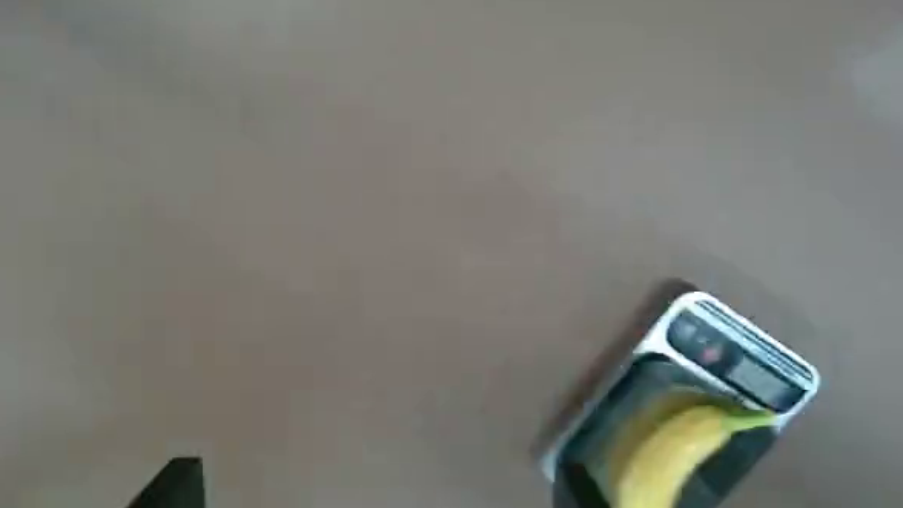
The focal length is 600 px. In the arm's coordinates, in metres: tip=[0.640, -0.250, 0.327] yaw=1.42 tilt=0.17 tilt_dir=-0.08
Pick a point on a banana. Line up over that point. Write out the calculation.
Banana: pixel (654, 473)
Where the gripper would land: (405, 215)
Gap right in the image ~ 0.202 m
Gap up in the image ~ -0.203 m
Image right, in the arm's axes = (cos(yaw), sin(yaw)) = (cos(1.42), sin(1.42)) = (0.150, 0.989)
Image up, in the arm's axes = (-sin(yaw), cos(yaw)) = (-0.989, 0.150)
Move = gap right * image right + gap up * image up = 0.202 * (0.150, 0.989) + (-0.203) * (-0.989, 0.150) = (0.231, 0.169) m
New position = tip + move = (0.640, -0.250) + (0.231, 0.169) = (0.871, -0.081) m
Distance to move = sqrt(0.231**2 + 0.169**2) = 0.286 m
Lined up before the move (within 0.02 m)? 0.286 >= 0.02, so no
